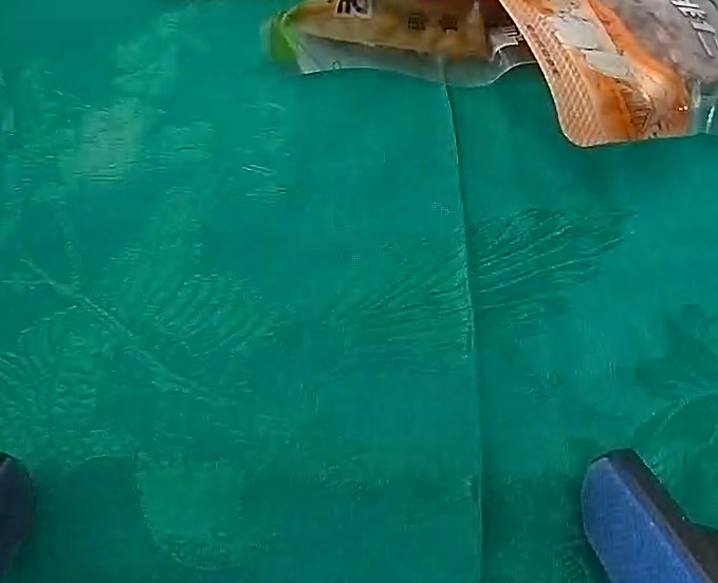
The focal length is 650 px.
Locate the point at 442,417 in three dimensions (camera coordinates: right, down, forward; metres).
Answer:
(0.017, 0.025, 0.126)

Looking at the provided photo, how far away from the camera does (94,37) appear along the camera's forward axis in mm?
194

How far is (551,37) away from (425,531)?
0.389 feet

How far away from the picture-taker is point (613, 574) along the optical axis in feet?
0.321

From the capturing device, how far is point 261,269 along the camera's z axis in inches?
5.63

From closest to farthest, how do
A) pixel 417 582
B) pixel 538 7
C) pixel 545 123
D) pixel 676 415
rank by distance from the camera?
pixel 417 582, pixel 676 415, pixel 538 7, pixel 545 123

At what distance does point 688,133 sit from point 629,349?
3.26 inches

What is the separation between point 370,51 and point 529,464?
0.131 m

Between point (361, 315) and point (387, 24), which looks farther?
point (387, 24)

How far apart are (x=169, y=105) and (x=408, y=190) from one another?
73 millimetres

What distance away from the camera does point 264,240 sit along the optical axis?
0.148m

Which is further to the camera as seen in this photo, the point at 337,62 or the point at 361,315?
the point at 337,62

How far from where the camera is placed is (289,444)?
0.396 ft

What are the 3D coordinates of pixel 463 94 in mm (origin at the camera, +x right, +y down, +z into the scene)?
(31, -57, 183)

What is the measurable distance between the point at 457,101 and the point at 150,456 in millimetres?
127

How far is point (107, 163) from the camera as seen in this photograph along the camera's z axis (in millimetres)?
160

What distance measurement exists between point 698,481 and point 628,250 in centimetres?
6.0

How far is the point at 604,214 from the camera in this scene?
0.160 m

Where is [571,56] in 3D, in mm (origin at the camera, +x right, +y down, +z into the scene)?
(53, -57, 148)

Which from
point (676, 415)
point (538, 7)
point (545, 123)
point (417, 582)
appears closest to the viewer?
point (417, 582)

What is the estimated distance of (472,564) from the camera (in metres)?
0.109

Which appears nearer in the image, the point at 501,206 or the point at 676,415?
the point at 676,415

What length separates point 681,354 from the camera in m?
0.137
